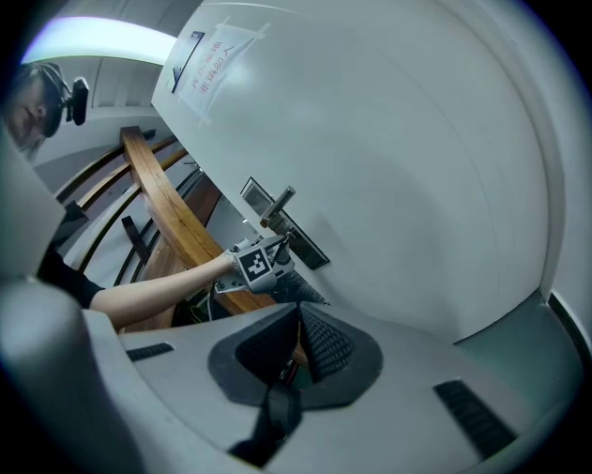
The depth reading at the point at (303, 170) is 32.2 cm.
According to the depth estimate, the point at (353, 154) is 26.8 cm from the camera.
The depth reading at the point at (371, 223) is 31.8 cm.
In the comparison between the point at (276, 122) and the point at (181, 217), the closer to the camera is the point at (276, 122).
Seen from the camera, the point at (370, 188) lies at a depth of 28.6 cm.
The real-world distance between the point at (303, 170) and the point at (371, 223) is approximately 21.0 cm.
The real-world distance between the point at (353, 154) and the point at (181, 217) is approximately 76.6 cm.
